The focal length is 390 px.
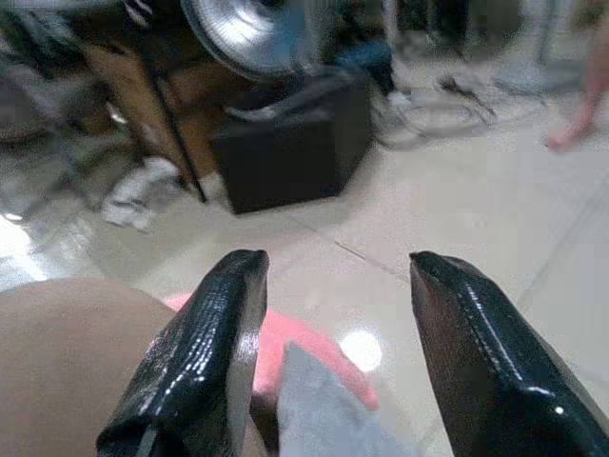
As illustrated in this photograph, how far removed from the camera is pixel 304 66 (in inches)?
45.63

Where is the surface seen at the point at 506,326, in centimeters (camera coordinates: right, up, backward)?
(3.3, -1.6, -6.5)

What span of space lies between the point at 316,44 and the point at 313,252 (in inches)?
23.79

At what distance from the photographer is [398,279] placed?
0.974 metres

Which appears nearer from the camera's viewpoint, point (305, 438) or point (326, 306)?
point (305, 438)

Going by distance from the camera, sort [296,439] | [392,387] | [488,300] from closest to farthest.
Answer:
[488,300] → [296,439] → [392,387]

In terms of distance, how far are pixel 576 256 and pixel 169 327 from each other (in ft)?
3.643

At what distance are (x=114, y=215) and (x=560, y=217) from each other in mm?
1397

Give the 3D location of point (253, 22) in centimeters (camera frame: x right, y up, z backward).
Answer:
(-14.4, 54.8, -101.7)

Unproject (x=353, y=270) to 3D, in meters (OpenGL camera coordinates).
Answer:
(0.118, -0.107, -1.012)

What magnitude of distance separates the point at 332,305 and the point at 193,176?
2.228ft

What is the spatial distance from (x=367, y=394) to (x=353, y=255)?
386 mm

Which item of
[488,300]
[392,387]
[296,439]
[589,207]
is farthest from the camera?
[589,207]

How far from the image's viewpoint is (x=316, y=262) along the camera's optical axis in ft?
3.452

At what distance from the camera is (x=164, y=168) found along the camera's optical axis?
4.538 feet

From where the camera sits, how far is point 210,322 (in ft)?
0.216

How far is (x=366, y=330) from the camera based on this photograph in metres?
0.886

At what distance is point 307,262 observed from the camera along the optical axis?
1056mm

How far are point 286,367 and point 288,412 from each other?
54 millimetres

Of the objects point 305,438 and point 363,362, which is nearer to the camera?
point 305,438

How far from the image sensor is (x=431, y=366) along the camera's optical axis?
0.301ft

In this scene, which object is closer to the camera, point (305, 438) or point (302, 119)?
point (305, 438)

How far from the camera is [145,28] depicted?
42.17 inches
